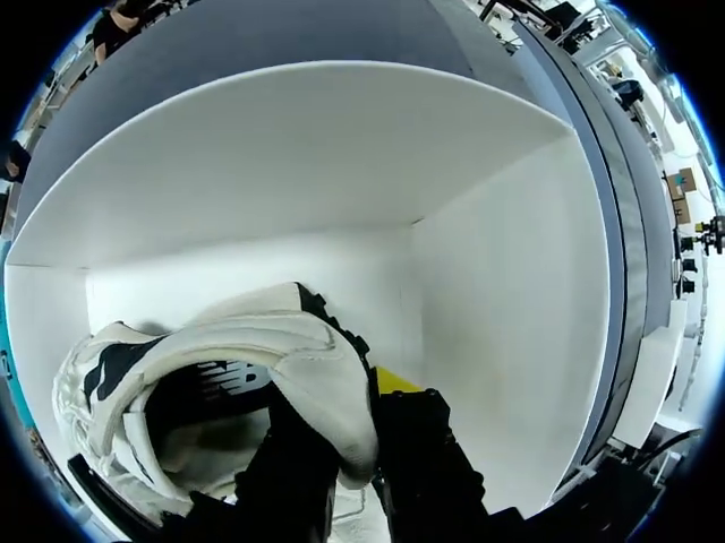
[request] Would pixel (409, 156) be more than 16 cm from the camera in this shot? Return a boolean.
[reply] False
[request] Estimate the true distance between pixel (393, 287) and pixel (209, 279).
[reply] 14.1 cm
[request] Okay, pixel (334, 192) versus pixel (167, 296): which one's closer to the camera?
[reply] Pixel (334, 192)
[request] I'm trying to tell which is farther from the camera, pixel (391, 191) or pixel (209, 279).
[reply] Pixel (209, 279)
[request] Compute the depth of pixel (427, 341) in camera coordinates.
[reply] 16.5 cm
